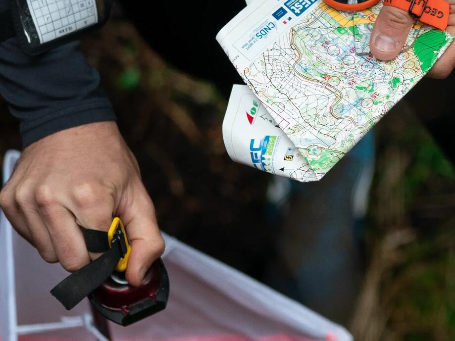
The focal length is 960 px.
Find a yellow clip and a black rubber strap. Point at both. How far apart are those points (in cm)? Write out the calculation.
Yellow clip: pixel (120, 232), depth ≈ 61.9 cm
Black rubber strap: pixel (90, 270), depth ≈ 59.6 cm
Difference across the image ≈ 2.5 cm
Depth difference = 61.9 - 59.6 = 2.3 cm
Straight-line distance = √(difference across the image² + depth difference²) = √(2.5² + 2.3²) = 3.4 cm
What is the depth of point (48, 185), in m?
0.627
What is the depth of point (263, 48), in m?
0.657
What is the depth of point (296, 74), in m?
0.648
